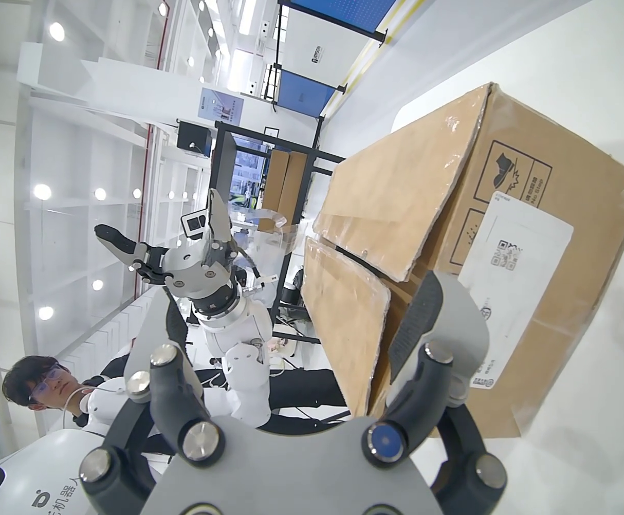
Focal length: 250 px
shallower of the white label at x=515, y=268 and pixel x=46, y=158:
The white label at x=515, y=268.
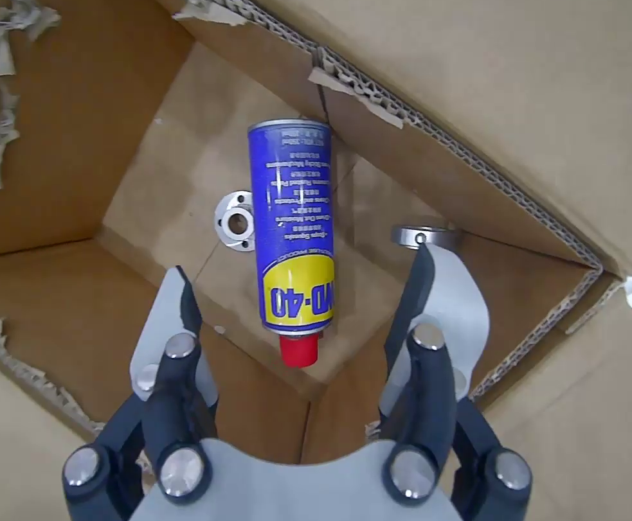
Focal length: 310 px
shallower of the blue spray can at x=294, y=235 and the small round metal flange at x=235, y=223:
The blue spray can.
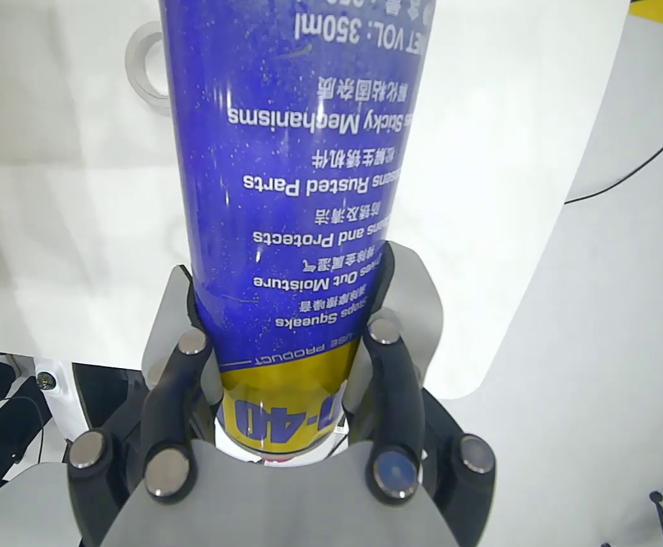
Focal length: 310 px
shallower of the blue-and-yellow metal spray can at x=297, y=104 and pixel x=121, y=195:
The blue-and-yellow metal spray can at x=297, y=104.
